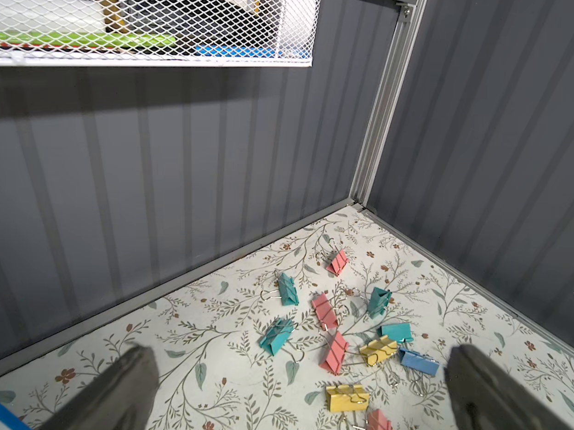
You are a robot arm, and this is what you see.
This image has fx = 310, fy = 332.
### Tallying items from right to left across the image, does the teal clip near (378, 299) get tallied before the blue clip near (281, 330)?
Yes

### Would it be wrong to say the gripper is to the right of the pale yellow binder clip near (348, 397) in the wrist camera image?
Yes

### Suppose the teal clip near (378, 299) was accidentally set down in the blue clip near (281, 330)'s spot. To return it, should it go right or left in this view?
Right

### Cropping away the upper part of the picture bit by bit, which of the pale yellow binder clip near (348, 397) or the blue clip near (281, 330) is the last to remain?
The pale yellow binder clip

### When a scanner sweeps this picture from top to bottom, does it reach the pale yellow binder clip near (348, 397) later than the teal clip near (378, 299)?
Yes

